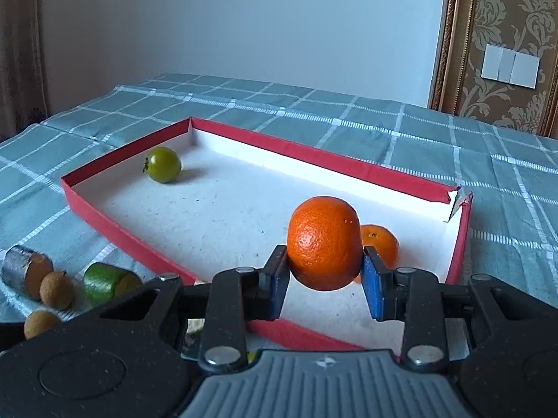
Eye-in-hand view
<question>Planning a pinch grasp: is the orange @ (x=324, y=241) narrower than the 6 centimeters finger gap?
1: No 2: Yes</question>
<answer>2</answer>
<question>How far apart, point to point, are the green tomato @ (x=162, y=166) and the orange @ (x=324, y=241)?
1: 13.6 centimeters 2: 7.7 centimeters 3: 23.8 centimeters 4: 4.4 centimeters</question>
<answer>3</answer>
